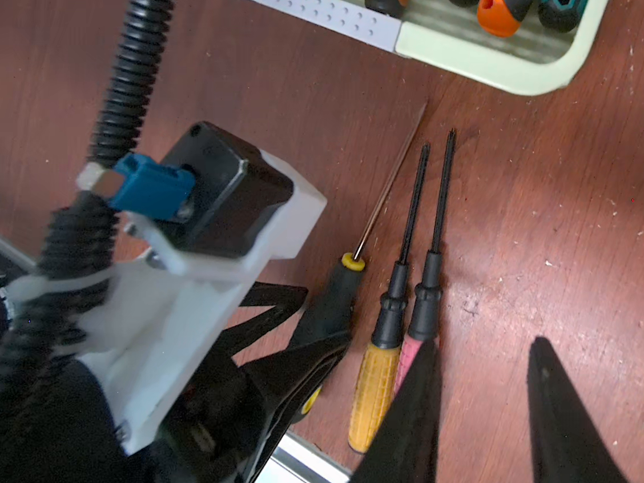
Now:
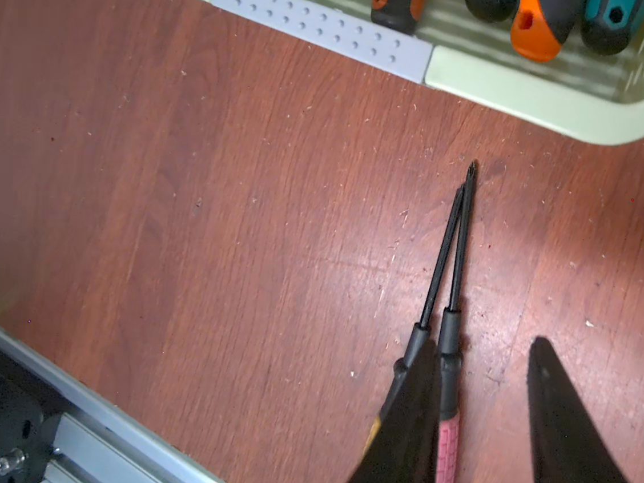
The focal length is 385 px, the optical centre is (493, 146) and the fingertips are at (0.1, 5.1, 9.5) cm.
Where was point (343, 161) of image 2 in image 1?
[343, 129]
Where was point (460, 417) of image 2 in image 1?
[441, 342]
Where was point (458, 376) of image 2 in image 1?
[438, 307]
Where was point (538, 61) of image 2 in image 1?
[499, 37]
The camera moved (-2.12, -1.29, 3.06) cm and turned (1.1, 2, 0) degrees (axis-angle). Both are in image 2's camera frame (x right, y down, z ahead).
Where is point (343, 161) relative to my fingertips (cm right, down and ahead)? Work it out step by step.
Same point in image 1: (343, 129)
Lens distortion: small, but non-square pixels can throw off triangulation
Depth by eye ≈ 20.4 cm
Right of the camera = (x − centre x) × depth / focal length = (343 − 493) × 20.4 / 385 = -7.9 cm
Down from the camera = (y − centre y) × depth / focal length = (161 − 146) × 20.4 / 385 = 0.8 cm
Offset = (right, down, depth) − fingertips = (-7.9, 0.8, 20.4) − (0.1, 5.1, 9.5) = (-8.0, -4.3, 10.9) cm
Between the fingers? no
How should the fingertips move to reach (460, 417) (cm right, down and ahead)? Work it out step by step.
Same point in image 1: (441, 342)
Lens distortion: small
Without the rotation = (441, 342) rotated by (-1.1, -2, 0) degrees = (427, 352)
Shift in y = 352 − 417 = -65 px
Pixels from centre = 352 − 146 = 206 px
Depth = (focal length × move down − pixels from centre × move ahead) / shift = (385 × (-1.29) − 206 × 3.06) / (-65) = (-496.65 − 630.36) / (-65) = -1127.01 / (-65) = 17.3 cm
Right of the camera ≈ -1.5 cm
Down from the camera ≈ 11.3 cm
Offset = (right, down, depth) − fingertips = (-1.5, 11.3, 17.3) − (0.1, 5.1, 9.5) = (-1.6, 6.2, 7.8) cm
Between the fingers? no
